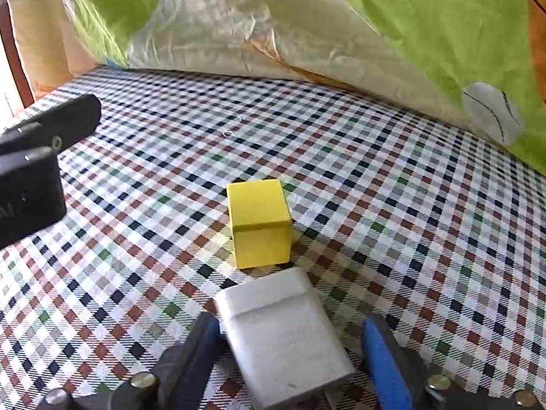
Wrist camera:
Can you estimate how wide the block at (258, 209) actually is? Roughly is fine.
Around 1 inch

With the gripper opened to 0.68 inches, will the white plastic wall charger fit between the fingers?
No

